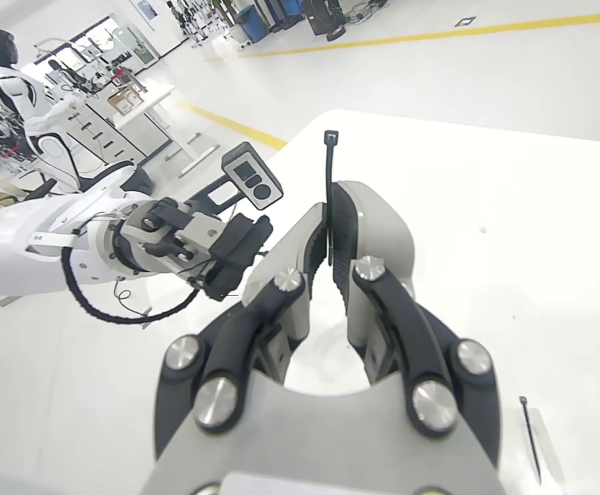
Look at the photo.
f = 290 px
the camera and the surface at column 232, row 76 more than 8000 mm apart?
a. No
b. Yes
a
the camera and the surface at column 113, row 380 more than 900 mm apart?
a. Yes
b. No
a
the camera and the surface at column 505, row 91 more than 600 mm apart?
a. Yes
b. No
a
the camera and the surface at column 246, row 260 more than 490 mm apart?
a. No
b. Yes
a
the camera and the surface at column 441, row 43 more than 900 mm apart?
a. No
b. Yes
b
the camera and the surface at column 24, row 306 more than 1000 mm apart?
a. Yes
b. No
a
